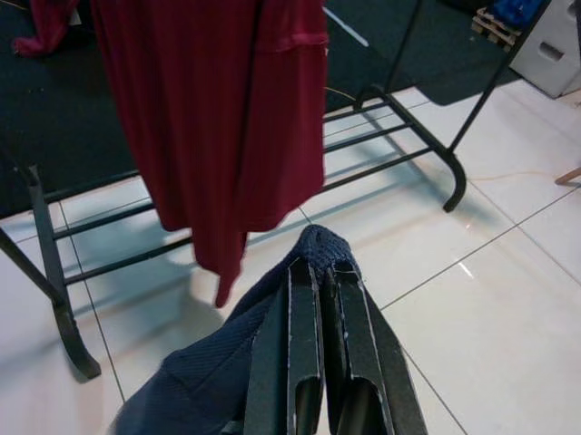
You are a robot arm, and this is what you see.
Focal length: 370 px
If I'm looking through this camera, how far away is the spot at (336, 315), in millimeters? 79
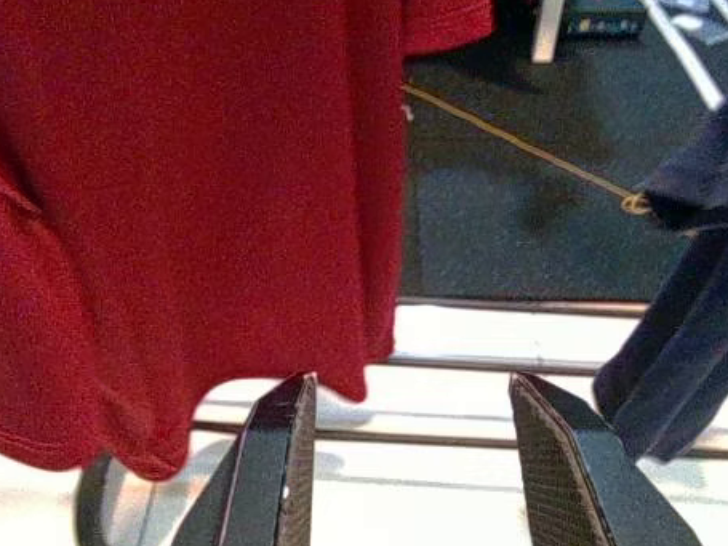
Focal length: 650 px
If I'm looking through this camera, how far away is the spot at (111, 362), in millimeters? 430
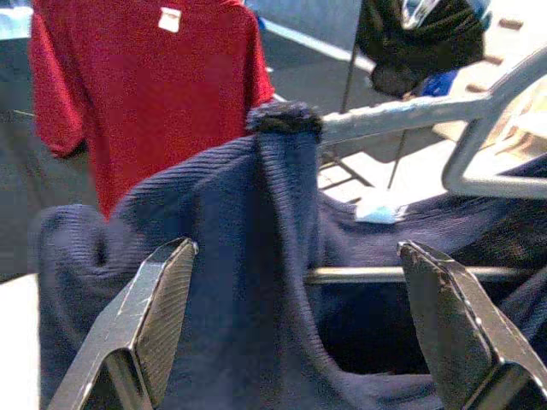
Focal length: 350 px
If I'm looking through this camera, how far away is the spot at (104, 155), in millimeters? 714
